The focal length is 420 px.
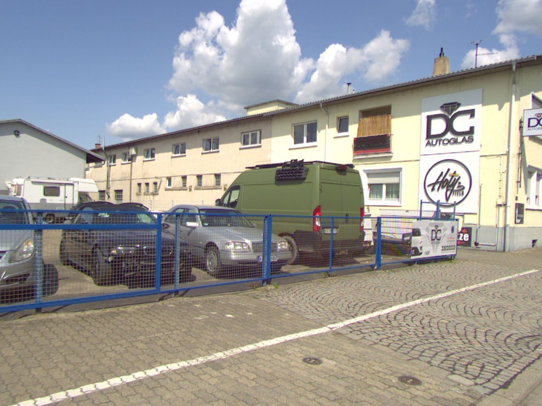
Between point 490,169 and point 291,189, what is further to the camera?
point 490,169

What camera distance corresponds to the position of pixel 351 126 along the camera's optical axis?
2304 cm

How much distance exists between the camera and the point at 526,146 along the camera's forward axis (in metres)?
18.5

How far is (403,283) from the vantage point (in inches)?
338

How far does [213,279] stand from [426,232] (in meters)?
6.77

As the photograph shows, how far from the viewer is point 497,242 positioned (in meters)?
18.3

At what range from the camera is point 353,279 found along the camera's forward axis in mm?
8779

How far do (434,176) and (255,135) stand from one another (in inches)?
593

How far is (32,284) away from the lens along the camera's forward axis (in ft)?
18.6

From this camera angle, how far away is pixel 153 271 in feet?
23.3

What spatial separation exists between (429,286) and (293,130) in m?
18.5

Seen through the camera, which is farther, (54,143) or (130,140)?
(130,140)

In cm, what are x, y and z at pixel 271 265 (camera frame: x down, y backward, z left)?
(110, -773, 0)

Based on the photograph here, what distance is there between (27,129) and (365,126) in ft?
80.2

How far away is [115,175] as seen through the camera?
41.5 m

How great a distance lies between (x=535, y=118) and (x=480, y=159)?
2.32 metres

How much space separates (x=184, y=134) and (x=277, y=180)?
78.0ft

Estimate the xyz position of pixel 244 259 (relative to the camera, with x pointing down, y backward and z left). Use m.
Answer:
(1.05, -8.19, 0.53)

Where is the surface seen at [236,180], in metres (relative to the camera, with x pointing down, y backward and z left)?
(-0.64, -12.52, 1.03)

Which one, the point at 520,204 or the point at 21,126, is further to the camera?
the point at 21,126

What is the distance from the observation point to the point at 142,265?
267 inches

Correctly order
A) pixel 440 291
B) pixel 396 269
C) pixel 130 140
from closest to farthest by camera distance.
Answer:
1. pixel 440 291
2. pixel 396 269
3. pixel 130 140

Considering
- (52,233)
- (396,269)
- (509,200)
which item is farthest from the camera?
(509,200)
